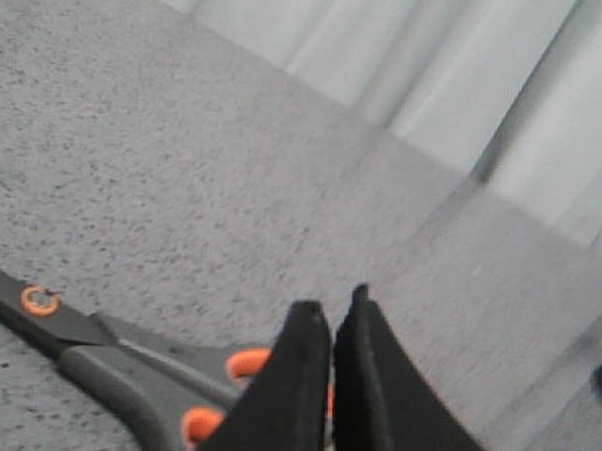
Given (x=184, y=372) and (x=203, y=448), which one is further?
(x=184, y=372)

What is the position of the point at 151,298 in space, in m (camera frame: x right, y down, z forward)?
(-0.054, 0.026, 0.274)

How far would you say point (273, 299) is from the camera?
31.7 centimetres

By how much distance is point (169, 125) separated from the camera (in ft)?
1.30

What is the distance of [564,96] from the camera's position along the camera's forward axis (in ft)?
2.08

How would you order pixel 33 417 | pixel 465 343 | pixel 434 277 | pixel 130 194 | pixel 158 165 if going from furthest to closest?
pixel 434 277
pixel 465 343
pixel 158 165
pixel 130 194
pixel 33 417

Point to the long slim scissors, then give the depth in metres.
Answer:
(85,341), 0.227 metres

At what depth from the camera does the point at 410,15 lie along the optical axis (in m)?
0.59

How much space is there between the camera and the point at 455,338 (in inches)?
15.32

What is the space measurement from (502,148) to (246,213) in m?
0.38

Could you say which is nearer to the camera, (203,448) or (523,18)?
(203,448)

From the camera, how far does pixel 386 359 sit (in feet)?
0.31

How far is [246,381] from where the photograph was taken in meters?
0.26

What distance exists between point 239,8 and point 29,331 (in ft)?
1.38

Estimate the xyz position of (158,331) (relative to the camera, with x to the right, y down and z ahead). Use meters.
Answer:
(-0.049, 0.036, 0.263)

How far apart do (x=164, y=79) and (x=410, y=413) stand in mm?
389

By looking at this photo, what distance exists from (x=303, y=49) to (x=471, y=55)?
0.14m

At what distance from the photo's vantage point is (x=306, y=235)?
1.259 feet
